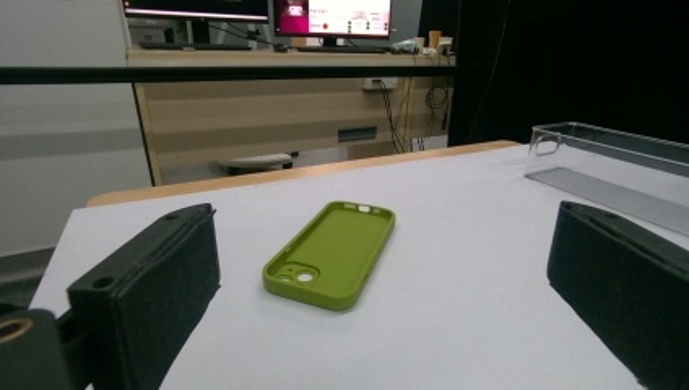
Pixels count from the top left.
Roughly how far is the point at (541, 190) from the phone case at (330, 252) in the actual scene?
A. 2.9 inches B. 12.7 inches C. 6.0 inches D. 26.9 inches
B
Need to know the nearer one: the point at (268, 124) or the phone case at (330, 252).
A. the phone case at (330, 252) B. the point at (268, 124)
A
Give me the depth of the point at (33, 155).
A. 139.2 inches B. 44.6 inches C. 25.3 inches D. 78.8 inches
B
Depth comparison between the point at (541, 190) and the point at (239, 106): which is farther?
A. the point at (239, 106) B. the point at (541, 190)
A
So how far away from us is the point at (610, 72) in this picture?
A. 28.1 inches B. 40.1 inches
B
